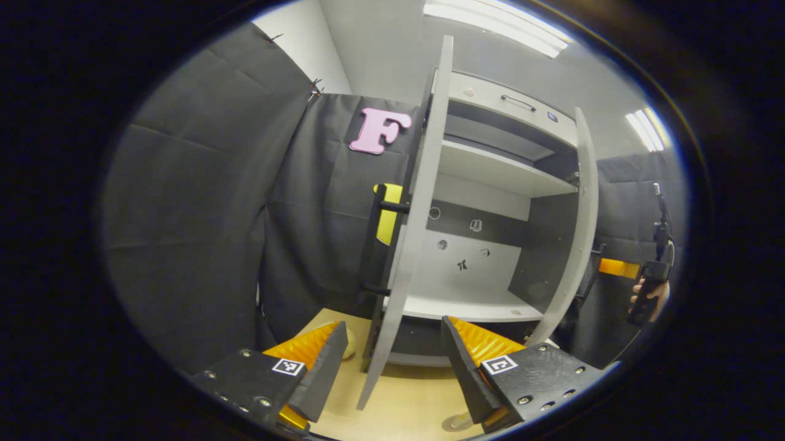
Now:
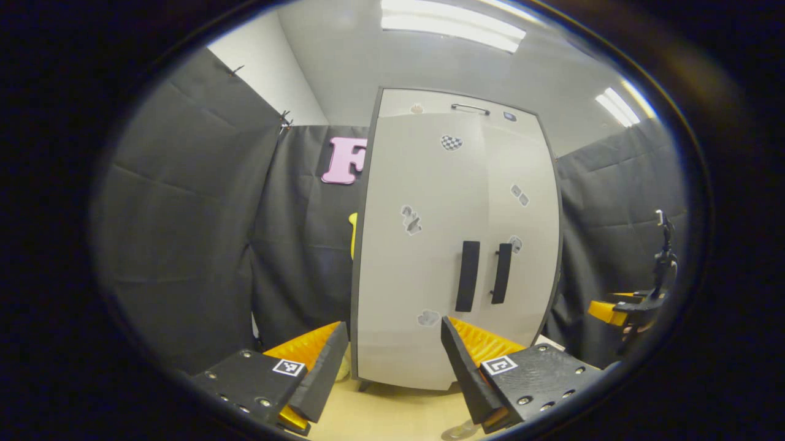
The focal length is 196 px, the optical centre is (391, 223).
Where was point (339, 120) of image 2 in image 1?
[364, 93]
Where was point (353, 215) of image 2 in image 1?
[378, 185]
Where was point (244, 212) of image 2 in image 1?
[264, 173]
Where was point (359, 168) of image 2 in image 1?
[389, 140]
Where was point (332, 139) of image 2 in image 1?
[364, 110]
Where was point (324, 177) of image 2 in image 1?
[352, 145]
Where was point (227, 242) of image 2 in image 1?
[243, 203]
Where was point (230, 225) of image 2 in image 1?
[248, 184]
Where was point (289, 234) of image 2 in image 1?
[310, 198]
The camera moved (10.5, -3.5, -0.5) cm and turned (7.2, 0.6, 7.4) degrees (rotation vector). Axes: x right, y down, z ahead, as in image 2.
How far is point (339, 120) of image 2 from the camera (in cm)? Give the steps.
Same point in image 1: (364, 93)
Lens distortion: too large to triangulate
Depth: about 235.3 cm
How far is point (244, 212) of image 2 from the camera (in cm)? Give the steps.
Same point in image 1: (264, 173)
Lens distortion: too large to triangulate
Depth: about 78.8 cm
